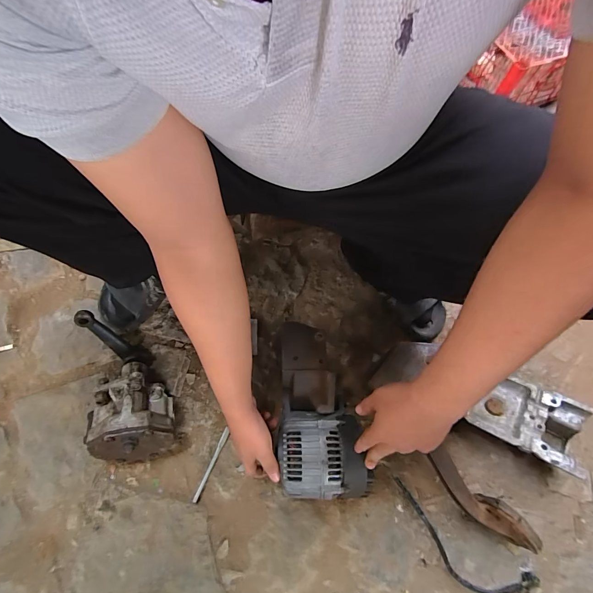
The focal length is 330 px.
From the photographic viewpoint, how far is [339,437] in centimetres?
53.0

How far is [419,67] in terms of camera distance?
236mm

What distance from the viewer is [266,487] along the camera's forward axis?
0.600m

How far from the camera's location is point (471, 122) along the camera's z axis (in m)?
0.368

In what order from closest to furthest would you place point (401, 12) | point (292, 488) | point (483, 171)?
1. point (401, 12)
2. point (483, 171)
3. point (292, 488)

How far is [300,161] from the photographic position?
33.0 centimetres

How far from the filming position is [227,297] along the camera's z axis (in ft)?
1.333

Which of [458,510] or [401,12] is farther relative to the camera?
[458,510]

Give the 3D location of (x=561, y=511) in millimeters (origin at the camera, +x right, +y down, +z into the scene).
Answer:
(487, 400, 644)

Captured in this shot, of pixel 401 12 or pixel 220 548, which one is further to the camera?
pixel 220 548

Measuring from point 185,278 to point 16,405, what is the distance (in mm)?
501

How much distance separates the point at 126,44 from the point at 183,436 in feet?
1.986

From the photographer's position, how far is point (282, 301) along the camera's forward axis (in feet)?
2.400

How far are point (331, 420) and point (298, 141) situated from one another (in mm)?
426

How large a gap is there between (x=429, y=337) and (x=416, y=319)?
0.152 feet

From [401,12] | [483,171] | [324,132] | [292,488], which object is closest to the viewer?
[401,12]

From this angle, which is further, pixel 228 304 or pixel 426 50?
pixel 228 304

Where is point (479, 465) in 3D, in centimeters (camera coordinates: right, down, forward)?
(34.4, 32.4, 65.1)

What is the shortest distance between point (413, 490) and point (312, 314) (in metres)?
0.391

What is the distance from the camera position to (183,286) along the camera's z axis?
1.237 feet

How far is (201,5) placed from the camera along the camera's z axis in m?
0.185

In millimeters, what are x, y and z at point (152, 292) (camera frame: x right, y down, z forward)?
(-284, -6, 615)

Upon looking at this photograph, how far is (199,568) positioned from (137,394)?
30.0 cm
